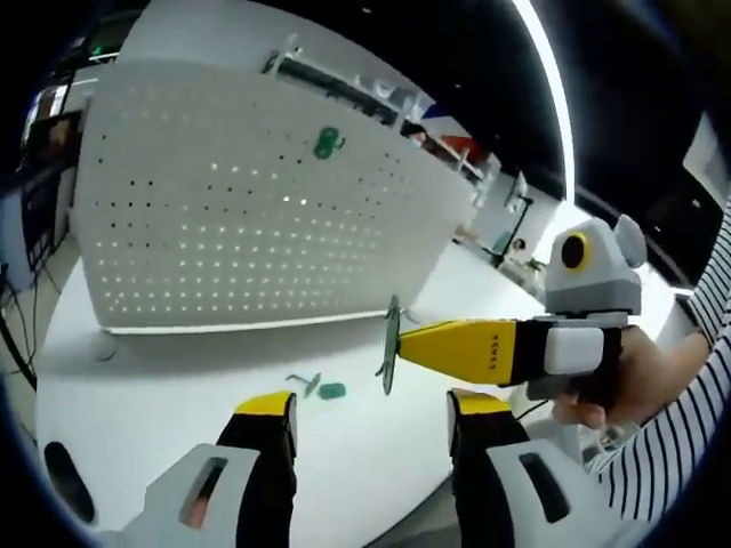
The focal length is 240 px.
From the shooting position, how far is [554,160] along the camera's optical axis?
3.01 metres

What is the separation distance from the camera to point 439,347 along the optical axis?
91 millimetres

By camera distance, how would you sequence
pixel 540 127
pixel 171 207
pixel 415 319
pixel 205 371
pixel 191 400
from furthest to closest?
pixel 540 127 > pixel 415 319 > pixel 205 371 > pixel 191 400 > pixel 171 207

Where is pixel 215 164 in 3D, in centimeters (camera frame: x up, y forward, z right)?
(12.9, 21.0, -17.3)

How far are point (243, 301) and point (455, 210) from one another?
0.47 meters

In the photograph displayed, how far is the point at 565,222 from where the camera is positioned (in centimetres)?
381.0

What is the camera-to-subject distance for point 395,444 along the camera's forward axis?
0.978ft

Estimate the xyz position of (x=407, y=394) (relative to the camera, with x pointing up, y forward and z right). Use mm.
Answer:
(-206, 398, 68)

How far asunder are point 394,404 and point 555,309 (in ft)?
1.01

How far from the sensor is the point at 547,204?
4.09 meters

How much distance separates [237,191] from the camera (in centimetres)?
24.6

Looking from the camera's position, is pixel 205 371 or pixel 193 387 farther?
pixel 205 371

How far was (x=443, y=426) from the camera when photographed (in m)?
0.35

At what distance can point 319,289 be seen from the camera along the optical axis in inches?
16.73

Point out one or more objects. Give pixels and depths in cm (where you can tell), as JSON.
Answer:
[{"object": "plate", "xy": [390, 343]}, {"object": "white pegboard", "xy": [263, 217], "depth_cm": 28.7}, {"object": "green hook assembly", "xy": [320, 388], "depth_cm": 33.3}, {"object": "white desk", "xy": [171, 377], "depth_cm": 23.0}]

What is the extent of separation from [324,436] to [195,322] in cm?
25.8

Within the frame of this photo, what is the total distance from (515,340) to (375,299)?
464 millimetres

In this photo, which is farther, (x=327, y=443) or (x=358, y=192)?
(x=358, y=192)
